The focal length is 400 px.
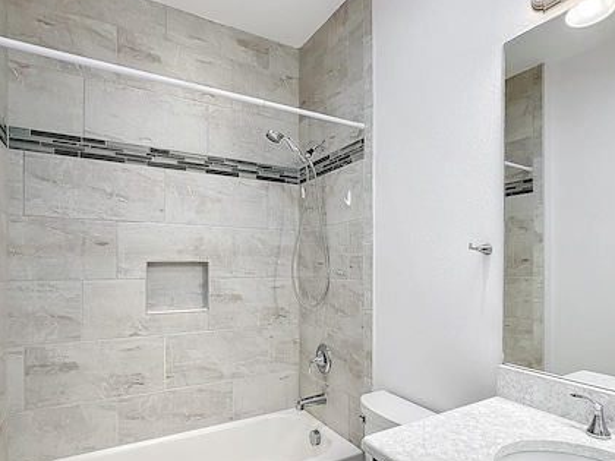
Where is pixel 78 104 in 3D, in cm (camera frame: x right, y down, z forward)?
(-105, -57, 205)

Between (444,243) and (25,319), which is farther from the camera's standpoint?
(25,319)

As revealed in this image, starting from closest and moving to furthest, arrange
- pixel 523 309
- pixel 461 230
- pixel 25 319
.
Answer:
pixel 523 309 < pixel 461 230 < pixel 25 319

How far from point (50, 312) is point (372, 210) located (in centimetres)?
153

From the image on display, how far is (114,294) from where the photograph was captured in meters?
2.03

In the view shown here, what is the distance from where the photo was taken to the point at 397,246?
1.65 meters

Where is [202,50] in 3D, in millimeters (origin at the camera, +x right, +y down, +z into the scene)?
(-546, -958, 2341)

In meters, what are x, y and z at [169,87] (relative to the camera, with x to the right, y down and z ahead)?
(-0.69, -0.72, 2.22)

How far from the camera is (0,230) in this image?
173 cm

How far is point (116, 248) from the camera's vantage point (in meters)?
2.05

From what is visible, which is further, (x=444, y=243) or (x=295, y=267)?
(x=295, y=267)

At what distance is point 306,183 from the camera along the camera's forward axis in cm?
243

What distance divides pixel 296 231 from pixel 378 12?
1212mm

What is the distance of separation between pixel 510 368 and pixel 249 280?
1536 mm

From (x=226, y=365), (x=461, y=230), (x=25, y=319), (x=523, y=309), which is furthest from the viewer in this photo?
(x=226, y=365)

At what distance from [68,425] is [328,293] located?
1363mm

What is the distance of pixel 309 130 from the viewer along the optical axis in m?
2.41

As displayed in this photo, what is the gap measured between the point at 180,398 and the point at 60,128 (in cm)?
142

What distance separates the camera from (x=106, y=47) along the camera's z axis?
7.06 ft

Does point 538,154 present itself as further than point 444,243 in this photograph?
No

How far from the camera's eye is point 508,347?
1136 mm

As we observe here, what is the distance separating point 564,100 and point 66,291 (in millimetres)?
2114

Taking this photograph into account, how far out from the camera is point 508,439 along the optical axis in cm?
83
